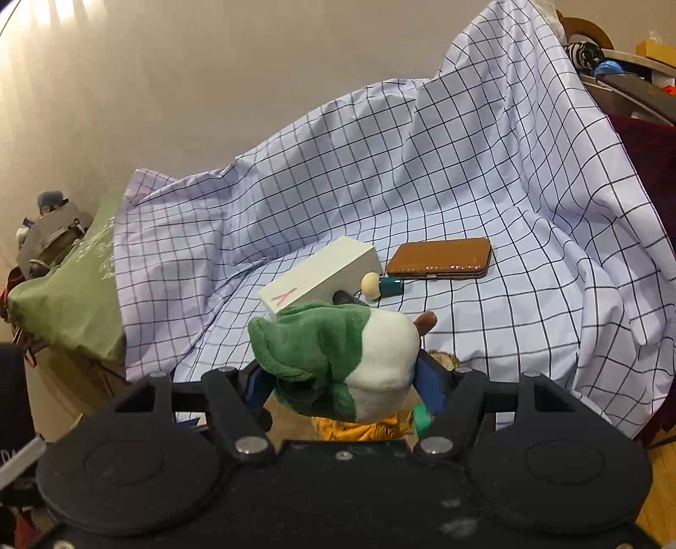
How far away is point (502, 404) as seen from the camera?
0.080m

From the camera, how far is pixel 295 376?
0.112 m

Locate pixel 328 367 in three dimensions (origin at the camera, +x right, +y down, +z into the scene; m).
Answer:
(-0.007, 0.034, 0.115)

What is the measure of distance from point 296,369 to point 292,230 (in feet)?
1.987

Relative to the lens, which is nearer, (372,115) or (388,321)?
(388,321)

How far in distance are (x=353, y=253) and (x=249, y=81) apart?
479 millimetres

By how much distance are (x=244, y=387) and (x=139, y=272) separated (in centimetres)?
57.9

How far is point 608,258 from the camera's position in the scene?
27.1cm

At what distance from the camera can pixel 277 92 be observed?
0.602m

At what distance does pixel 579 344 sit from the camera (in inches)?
10.08

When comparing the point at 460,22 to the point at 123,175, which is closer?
the point at 460,22

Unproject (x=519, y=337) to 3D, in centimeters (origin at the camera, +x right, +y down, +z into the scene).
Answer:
(18.7, 6.6, 30.1)

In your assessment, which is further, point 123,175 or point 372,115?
point 123,175

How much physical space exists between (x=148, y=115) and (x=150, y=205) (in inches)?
10.10

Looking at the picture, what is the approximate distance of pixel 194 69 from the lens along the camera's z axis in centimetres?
57.3

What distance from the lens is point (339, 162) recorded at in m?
0.633

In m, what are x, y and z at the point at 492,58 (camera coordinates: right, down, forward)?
(0.275, -0.415, 0.441)

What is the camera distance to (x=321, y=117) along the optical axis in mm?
596

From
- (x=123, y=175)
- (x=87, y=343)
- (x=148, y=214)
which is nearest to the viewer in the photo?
(x=87, y=343)

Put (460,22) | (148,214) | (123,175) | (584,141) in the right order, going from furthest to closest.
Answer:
(123,175) → (148,214) → (460,22) → (584,141)

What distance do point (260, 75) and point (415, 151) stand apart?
1.272ft

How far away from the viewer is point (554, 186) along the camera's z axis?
358mm

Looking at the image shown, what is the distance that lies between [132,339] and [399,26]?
0.800m
